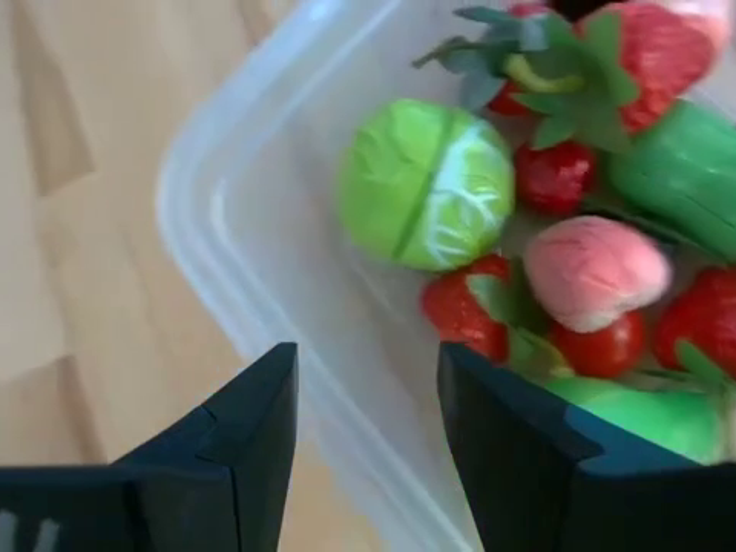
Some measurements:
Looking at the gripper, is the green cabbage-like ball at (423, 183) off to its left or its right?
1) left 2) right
2
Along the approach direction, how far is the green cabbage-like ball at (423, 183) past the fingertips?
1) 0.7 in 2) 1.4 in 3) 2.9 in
2
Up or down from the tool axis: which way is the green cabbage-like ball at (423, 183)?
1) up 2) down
1
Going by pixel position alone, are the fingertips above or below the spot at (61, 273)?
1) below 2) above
1
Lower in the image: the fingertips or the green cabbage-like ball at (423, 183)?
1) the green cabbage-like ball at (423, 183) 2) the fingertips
2
